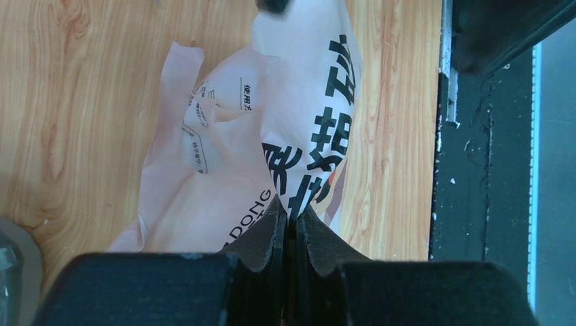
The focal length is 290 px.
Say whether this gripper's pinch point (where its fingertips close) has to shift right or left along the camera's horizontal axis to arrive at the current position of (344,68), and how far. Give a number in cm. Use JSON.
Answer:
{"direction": "right", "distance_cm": 2.2}

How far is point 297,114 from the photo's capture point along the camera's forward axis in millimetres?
115

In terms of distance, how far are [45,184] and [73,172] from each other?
23 millimetres

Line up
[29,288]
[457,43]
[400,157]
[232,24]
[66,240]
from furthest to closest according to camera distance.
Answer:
[457,43] > [400,157] > [232,24] > [66,240] > [29,288]

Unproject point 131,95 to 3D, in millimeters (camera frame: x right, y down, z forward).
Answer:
(-147, -64, 264)

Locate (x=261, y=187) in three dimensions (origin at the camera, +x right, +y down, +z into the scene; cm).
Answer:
(-1.7, 1.2, 16.0)

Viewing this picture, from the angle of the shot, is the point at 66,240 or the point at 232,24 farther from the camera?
the point at 232,24

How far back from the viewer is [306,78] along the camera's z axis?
113 mm

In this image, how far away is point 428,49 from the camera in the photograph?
32.4 cm

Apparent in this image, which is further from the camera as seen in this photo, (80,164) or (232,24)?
(232,24)

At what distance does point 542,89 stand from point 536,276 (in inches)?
8.49

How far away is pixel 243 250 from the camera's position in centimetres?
8.2

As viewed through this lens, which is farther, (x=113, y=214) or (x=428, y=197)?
(x=428, y=197)

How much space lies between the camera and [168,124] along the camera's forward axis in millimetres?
254

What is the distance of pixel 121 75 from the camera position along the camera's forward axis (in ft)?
0.866

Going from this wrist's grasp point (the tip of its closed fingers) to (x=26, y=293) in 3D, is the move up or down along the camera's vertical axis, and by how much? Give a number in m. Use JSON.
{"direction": "down", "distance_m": 0.068}

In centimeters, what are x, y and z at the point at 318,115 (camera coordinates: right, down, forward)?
(1.0, -1.9, 11.4)

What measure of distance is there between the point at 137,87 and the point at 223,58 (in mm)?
82

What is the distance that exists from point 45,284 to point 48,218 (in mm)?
54

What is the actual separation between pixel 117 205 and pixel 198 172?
113mm

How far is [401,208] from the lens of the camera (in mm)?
304

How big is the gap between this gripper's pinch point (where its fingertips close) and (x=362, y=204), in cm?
16.5

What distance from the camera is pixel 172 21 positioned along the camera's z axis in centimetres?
27.6

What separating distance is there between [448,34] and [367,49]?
0.103m

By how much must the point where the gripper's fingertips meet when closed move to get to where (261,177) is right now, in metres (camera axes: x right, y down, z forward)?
(-0.016, -0.011, 0.012)

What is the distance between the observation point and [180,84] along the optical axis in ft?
0.873

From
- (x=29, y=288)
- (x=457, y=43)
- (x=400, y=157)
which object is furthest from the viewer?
(x=457, y=43)
